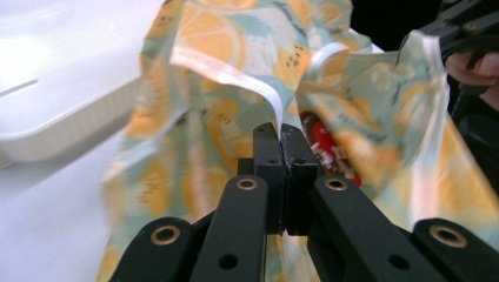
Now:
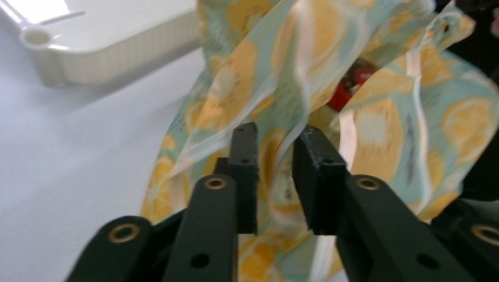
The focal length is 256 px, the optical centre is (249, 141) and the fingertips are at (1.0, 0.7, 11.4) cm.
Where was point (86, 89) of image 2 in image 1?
[35, 167]
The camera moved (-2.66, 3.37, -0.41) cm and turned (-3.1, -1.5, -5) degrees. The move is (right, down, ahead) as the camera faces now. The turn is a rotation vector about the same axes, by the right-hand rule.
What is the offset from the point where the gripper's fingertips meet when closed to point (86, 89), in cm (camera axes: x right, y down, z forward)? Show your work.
Match in image 1: (35, 167)
Lens distortion: small
With the camera's turn undone = (35, 167) rotated by (3.1, 1.5, 5) degrees = (46, 135)
Parallax in y = 135 - 89 = 46 px
Pixels from centre = 135 - 141 = -6 px
Depth = (focal length * move down - pixels from centre * move ahead) / parallax = (256 * 3.37 - (-6) * (-0.41)) / 46 = (862.72 - 2.46) / 46 = 860.26 / 46 = 18.7 cm
Right of the camera = (x - centre x) * depth / focal length = (86 - 249) * 18.7 / 256 = -11.9 cm
Down from the camera = (y - centre y) * depth / focal length = (89 - 141) * 18.7 / 256 = -3.8 cm
Offset = (right, down, depth) - fingertips = (-11.9, -3.8, 18.7) - (1.0, 0.7, 11.4) = (-12.9, -4.5, 7.3) cm
Between the fingers? no
